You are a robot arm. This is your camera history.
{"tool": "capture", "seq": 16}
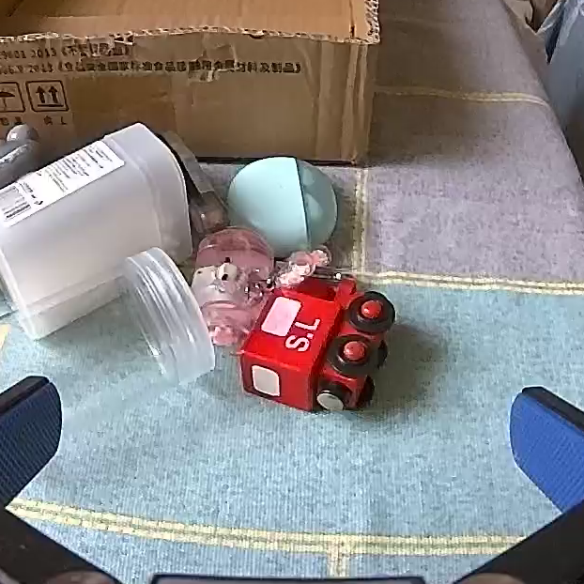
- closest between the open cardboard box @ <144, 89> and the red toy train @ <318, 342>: the red toy train
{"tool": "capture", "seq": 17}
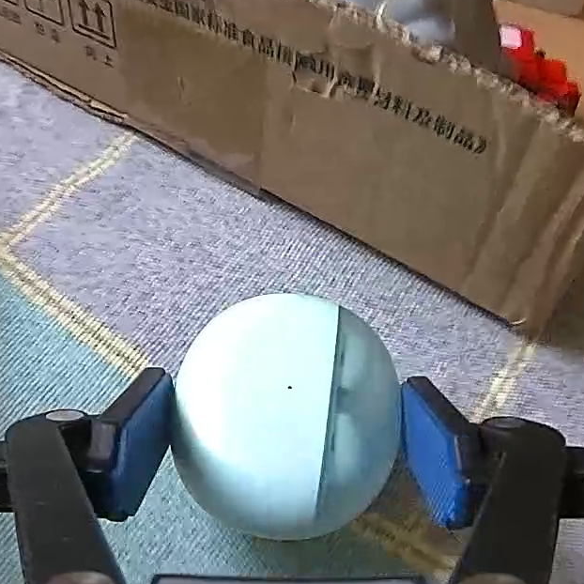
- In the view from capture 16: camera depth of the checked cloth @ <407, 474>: 25 centimeters
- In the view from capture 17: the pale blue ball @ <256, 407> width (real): 4 centimeters
